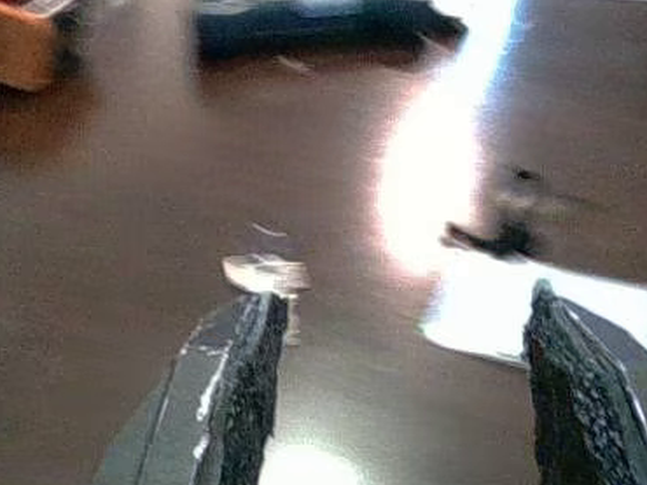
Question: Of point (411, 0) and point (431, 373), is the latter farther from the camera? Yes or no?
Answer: no

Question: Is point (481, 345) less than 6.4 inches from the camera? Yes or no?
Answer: no

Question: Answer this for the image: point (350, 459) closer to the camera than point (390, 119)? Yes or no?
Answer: yes

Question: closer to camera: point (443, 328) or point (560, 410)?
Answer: point (560, 410)

